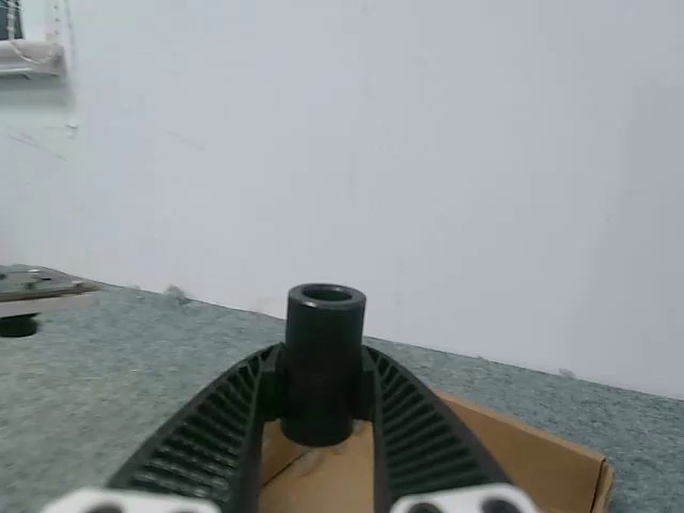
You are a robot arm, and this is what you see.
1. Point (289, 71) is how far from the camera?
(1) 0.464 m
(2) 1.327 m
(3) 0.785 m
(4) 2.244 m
(1) 0.464 m
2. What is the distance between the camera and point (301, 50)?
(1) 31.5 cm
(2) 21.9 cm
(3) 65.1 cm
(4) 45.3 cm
(4) 45.3 cm
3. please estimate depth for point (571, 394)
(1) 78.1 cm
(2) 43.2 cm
(2) 43.2 cm
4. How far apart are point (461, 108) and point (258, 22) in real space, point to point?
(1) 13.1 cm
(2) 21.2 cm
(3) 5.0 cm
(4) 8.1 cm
(2) 21.2 cm
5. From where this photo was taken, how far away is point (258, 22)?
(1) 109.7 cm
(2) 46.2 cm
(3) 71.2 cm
(2) 46.2 cm
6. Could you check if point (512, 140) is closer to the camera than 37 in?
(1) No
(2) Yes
(2) Yes
